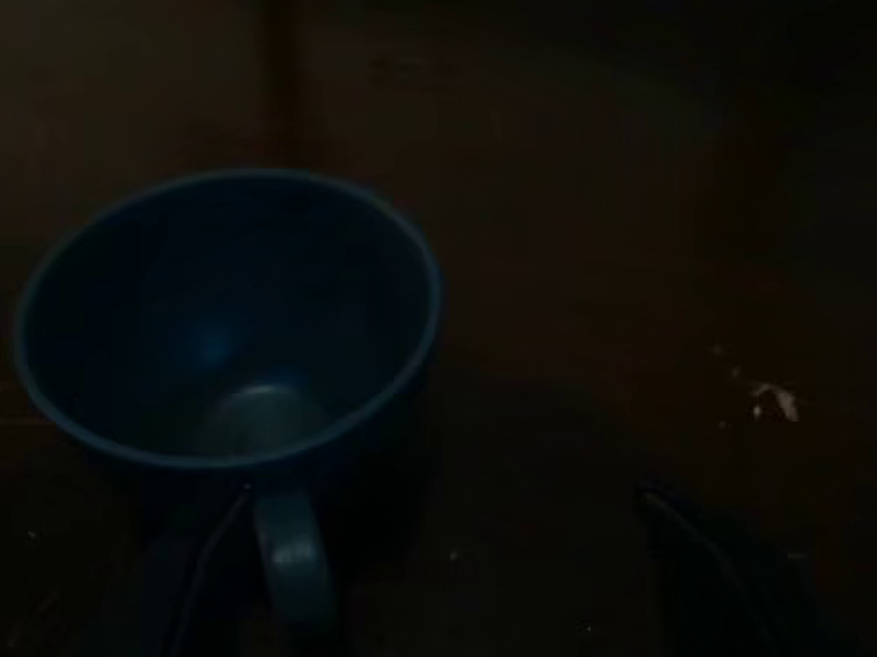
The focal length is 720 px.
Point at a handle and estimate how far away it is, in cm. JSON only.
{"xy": [294, 566], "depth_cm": 12.5}
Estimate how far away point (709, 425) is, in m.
0.213
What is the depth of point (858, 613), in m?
0.173
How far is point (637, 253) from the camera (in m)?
0.268
